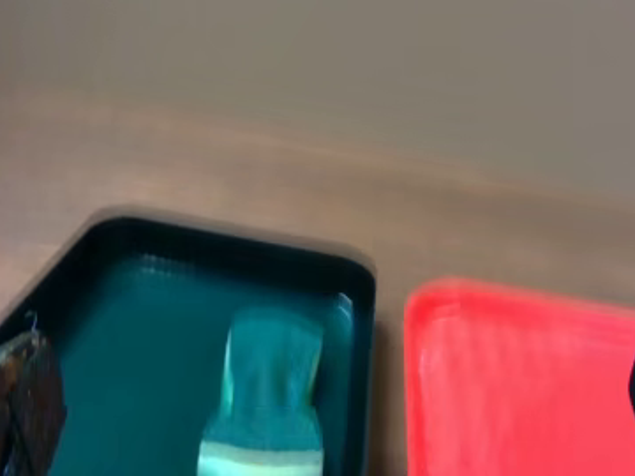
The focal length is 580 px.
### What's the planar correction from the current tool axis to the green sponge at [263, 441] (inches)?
Left: 1.5in; down: 6.1in

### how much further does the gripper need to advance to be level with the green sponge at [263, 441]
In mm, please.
Roughly 104mm

